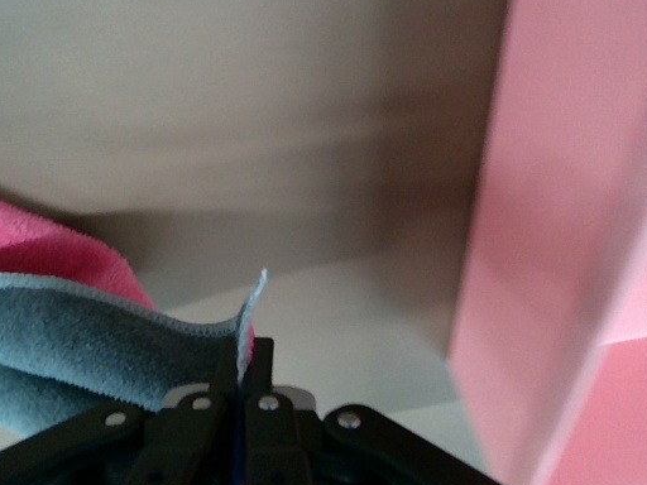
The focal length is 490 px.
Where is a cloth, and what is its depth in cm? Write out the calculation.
Position in the image: (19, 325)
Opposite edges: (11, 428), (70, 229)
Size in pixels = sqrt((70 - 11)**2 + (428 - 229)**2) = 208 px
Actual size ~ 8.5 cm
Distance = focal length * actual size / size in pixels = 490 * 8.5 / 208 = 20.0 cm
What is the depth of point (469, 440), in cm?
38.9
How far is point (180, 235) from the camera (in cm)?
23.8
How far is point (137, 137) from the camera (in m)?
0.207
